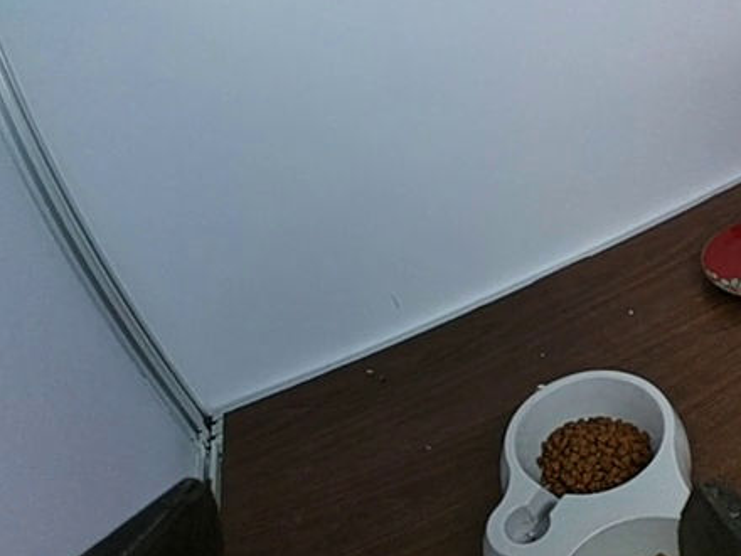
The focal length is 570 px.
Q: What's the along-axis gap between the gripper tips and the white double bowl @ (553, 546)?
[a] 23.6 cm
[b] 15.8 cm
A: b
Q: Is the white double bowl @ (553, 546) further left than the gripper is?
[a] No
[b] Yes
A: a
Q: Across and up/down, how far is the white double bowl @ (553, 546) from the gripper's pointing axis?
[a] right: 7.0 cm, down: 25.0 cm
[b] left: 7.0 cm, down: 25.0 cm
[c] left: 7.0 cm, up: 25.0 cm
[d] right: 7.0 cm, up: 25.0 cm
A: a
